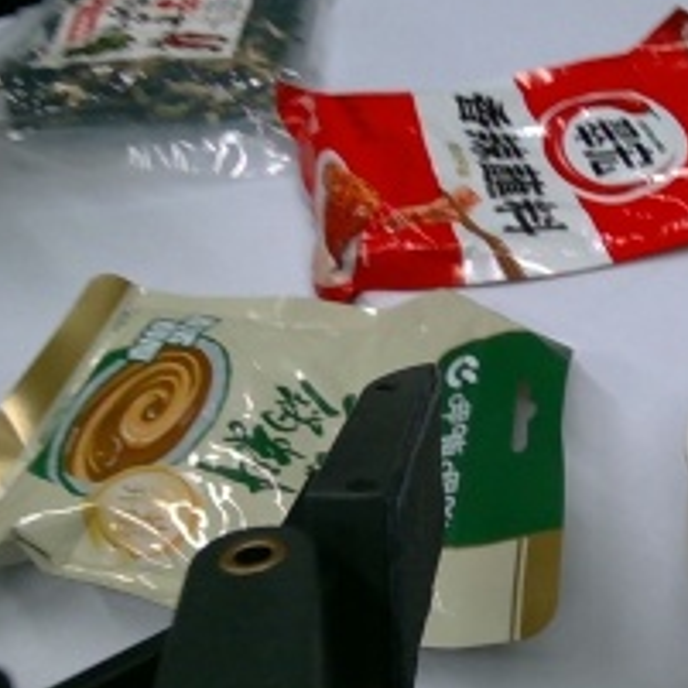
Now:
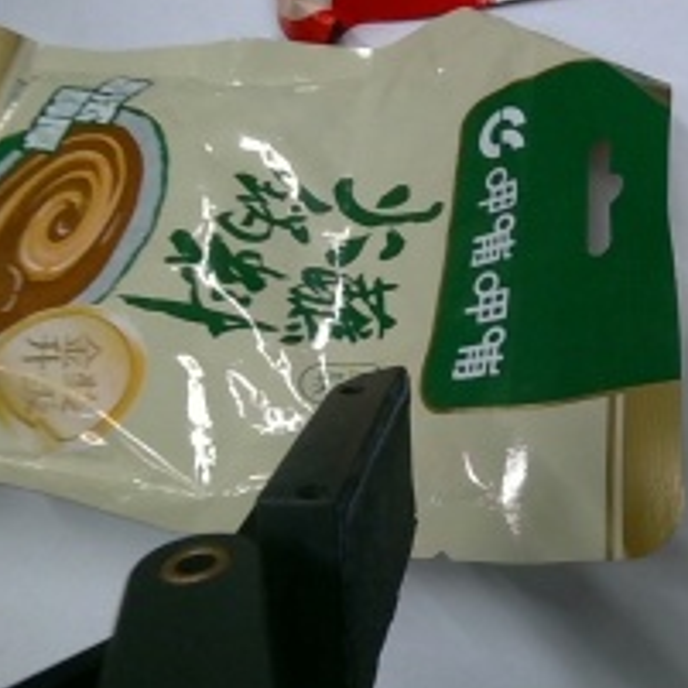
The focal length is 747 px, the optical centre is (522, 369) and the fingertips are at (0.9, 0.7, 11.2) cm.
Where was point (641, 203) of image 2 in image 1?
[547, 420]
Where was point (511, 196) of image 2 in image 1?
[465, 413]
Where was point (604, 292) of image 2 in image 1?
[518, 475]
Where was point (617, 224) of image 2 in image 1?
[531, 433]
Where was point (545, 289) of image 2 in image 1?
[483, 472]
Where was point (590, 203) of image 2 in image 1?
[515, 419]
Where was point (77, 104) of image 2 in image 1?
[167, 331]
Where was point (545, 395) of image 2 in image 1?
[480, 539]
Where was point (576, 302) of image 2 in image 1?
[501, 481]
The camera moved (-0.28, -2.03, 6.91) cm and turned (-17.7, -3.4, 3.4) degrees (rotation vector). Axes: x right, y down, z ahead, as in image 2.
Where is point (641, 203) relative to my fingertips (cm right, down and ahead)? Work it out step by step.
In image 1: (547, 420)
Lens distortion: small
Corrected for the turn = (547, 420) rotated by (17.7, 3.4, -3.4) degrees = (589, 182)
Shift in x = 589 - 641 = -52 px
Pixels from centre = 589 - 522 = 67 px
Depth = (focal length * move right - pixels from centre * move ahead) / shift = (747 * (-0.28) - 67 * 6.91) / (-52) = (-209.16 - 462.97) / (-52) = -672.13 / (-52) = 12.9 cm
Right of the camera = (x - centre x) * depth / focal length = (641 - 522) * 12.9 / 747 = 2.1 cm
Down from the camera = (y - centre y) * depth / focal length = (203 - 369) * 12.9 / 747 = -2.9 cm
From the fingertips = (right, down, depth) - fingertips = (2.1, -2.9, 12.9) - (0.9, 0.7, 11.2) = (1.2, -3.6, 1.7) cm
Between the fingers? no
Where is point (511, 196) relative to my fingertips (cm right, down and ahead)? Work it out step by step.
In image 1: (465, 413)
Lens distortion: small
Corrected for the turn = (465, 413) rotated by (17.7, 3.4, -3.4) degrees = (504, 181)
Shift in y = 181 - 196 = -15 px
Pixels from centre = 181 - 369 = -188 px
Depth = (focal length * move down - pixels from centre * move ahead) / shift = (747 * (-2.03) - (-188) * 6.91) / (-15) = (-1516.41 - (-1299.08)) / (-15) = -217.33 / (-15) = 14.5 cm
Right of the camera = (x - centre x) * depth / focal length = (511 - 522) * 14.5 / 747 = -0.2 cm
Down from the camera = (y - centre y) * depth / focal length = (196 - 369) * 14.5 / 747 = -3.4 cm
From the fingertips = (right, down, depth) - fingertips = (-0.2, -3.4, 14.5) - (0.9, 0.7, 11.2) = (-1.1, -4.1, 3.3) cm
Between the fingers? no
